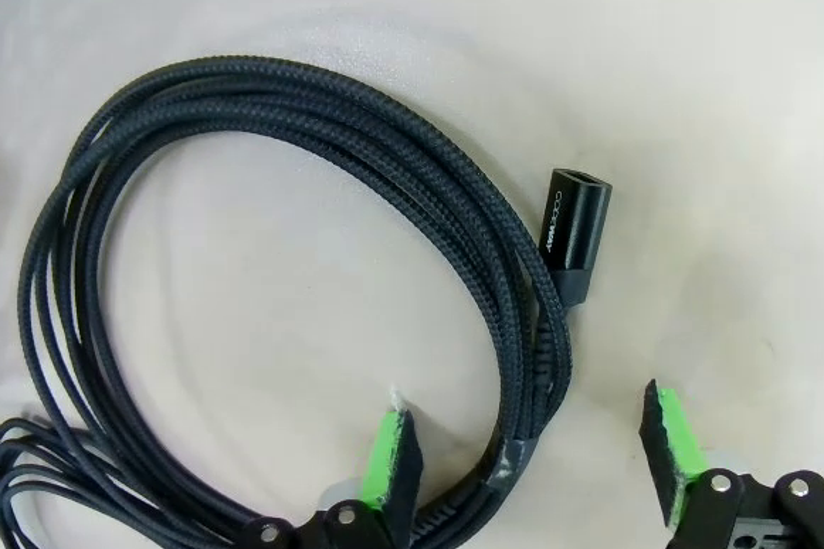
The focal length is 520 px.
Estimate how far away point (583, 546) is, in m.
0.174
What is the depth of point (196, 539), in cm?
15.9
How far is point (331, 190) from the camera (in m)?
0.129
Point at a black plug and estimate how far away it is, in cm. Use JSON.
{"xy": [579, 223], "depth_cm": 11.8}
